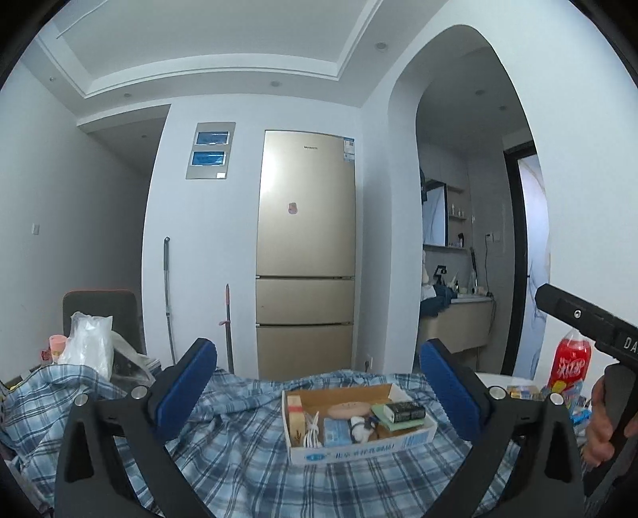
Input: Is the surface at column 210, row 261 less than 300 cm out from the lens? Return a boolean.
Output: true
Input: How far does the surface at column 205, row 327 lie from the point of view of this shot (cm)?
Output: roughly 160.9 cm
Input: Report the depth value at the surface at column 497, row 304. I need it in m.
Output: roughly 1.753 m
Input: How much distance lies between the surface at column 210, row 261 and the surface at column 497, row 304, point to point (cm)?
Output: roughly 239.5 cm
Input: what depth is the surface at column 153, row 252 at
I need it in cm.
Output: roughly 151.7 cm
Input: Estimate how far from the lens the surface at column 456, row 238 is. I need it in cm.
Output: roughly 204.4 cm
